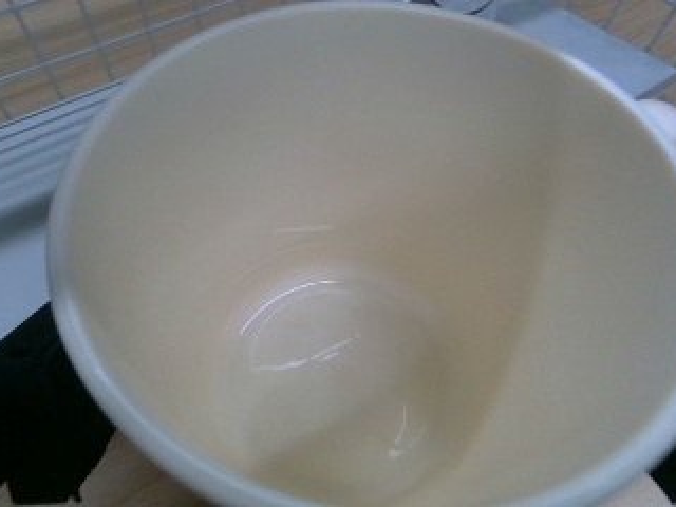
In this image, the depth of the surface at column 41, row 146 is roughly one hundred ninety-three millimetres.
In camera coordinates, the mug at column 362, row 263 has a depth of one hundred forty-two millimetres.
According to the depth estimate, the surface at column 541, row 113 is ninety-four millimetres from the camera.
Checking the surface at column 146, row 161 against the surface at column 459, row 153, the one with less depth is the surface at column 146, row 161.
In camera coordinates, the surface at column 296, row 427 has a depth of one hundred sixteen millimetres.
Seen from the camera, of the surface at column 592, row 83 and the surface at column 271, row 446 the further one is the surface at column 271, row 446.
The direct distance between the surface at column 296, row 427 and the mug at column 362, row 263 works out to fifty-two millimetres.
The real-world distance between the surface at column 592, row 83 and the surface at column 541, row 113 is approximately ten millimetres.
